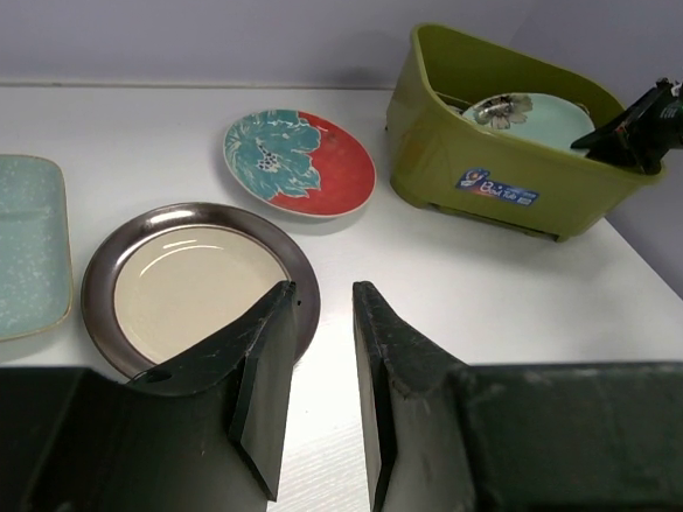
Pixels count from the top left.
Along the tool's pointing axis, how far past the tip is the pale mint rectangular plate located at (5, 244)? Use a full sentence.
Moving straight along its axis, the tool tip reaches the level of the pale mint rectangular plate located at (5, 244) after 18.1 cm.

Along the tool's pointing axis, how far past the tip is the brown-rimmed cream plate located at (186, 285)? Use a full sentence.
Moving straight along its axis, the tool tip reaches the level of the brown-rimmed cream plate located at (186, 285) after 17.3 cm.

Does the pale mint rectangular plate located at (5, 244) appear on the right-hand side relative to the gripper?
nope

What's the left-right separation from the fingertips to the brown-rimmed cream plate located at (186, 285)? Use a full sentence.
Taken left-right from the claw, the brown-rimmed cream plate located at (186, 285) is located 15.0 cm to the left.

